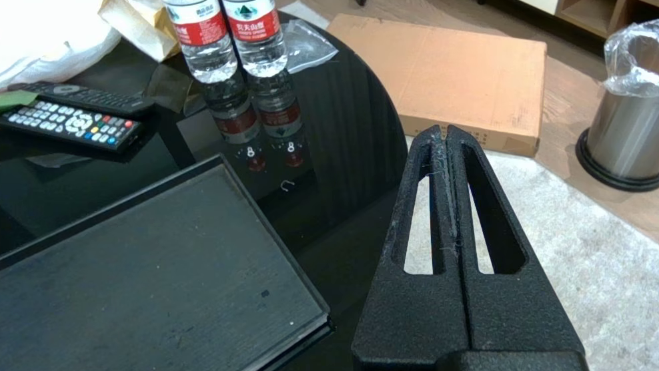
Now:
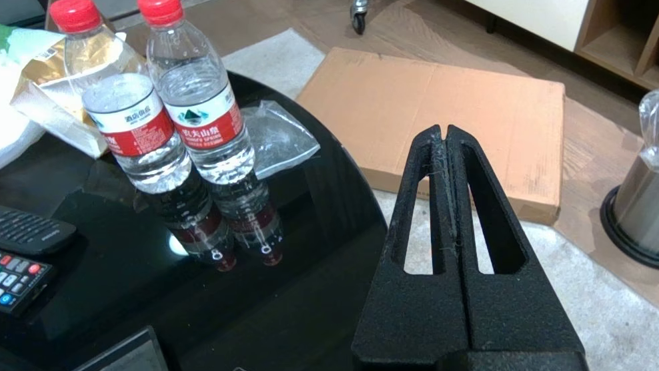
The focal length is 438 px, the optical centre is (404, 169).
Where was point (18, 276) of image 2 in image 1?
[117, 128]
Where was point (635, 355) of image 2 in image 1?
[601, 253]
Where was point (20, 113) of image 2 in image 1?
[104, 21]
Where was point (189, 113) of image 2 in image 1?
[243, 8]
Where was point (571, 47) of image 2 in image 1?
[552, 10]
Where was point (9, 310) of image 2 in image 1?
[115, 148]
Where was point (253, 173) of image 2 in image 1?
[285, 71]
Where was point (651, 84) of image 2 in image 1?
hidden
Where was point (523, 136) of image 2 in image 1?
[508, 84]
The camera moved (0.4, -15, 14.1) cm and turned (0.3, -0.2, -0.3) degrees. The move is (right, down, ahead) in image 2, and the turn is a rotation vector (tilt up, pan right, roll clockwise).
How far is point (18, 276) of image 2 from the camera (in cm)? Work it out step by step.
Same point in image 1: (117, 128)
Lens distortion: small
With the camera's turn undone = (117, 128) rotated by (-0.3, 0.2, 0.3) degrees = (120, 129)
Shift in y = 129 - 276 = -147 px
Pixels from centre = 129 - 169 = -40 px
Depth = (focal length * move down - pixels from centre * move ahead) / shift = (438 * (-15) - (-40) * 14.1) / (-147) = (-6570 - (-564)) / (-147) = -6006 / (-147) = 40.9 cm
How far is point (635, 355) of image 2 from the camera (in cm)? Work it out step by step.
Same point in image 1: (601, 253)
Lens distortion: small
With the camera's turn undone = (601, 253) rotated by (-0.3, 0.2, 0.3) degrees = (603, 257)
Shift in y = 257 - 355 = -98 px
Pixels from centre = 257 - 169 = 88 px
Depth = (focal length * move down - pixels from centre * move ahead) / shift = (438 * (-15) - 88 * 14.1) / (-98) = (-6570 - 1240.8) / (-98) = -7810.8 / (-98) = 79.7 cm
